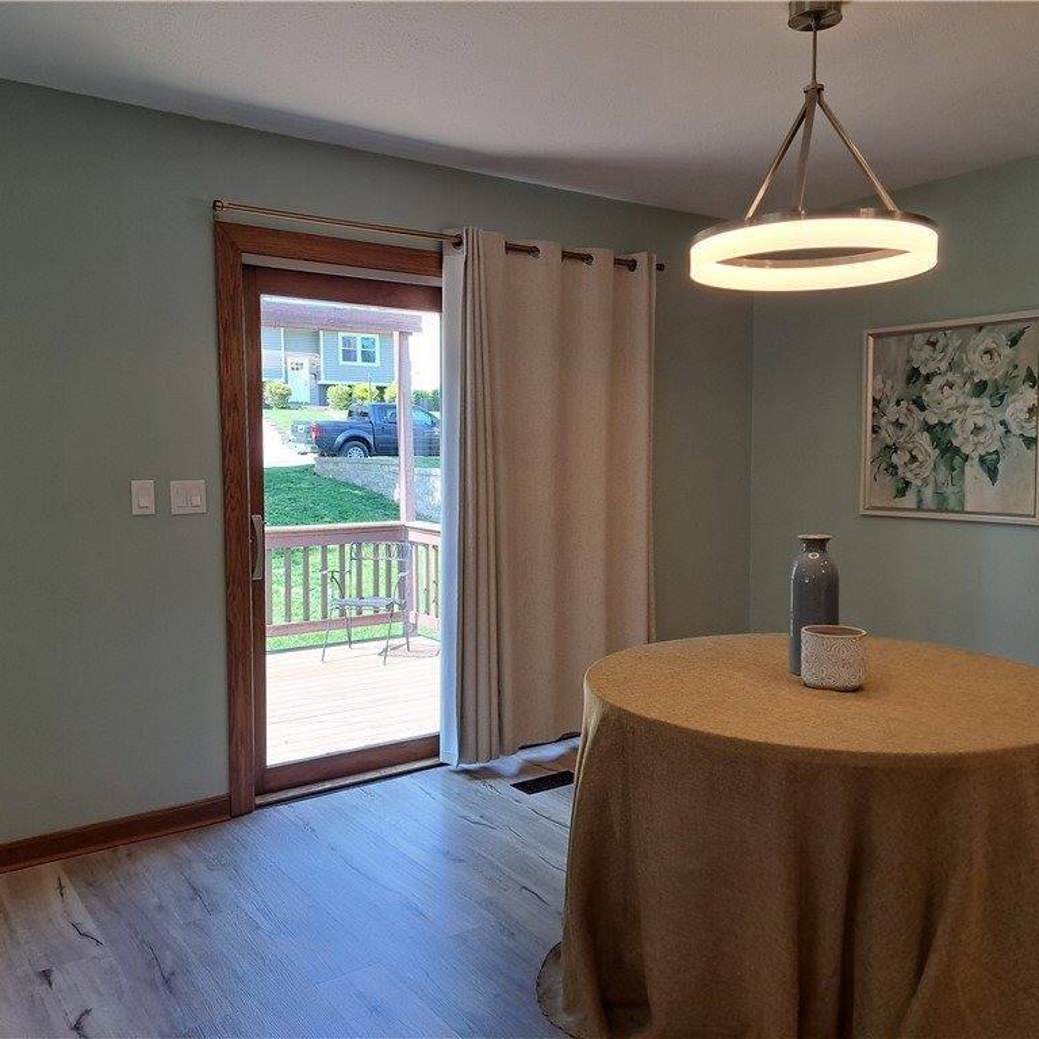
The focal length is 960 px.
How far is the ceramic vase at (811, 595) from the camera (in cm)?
252.3
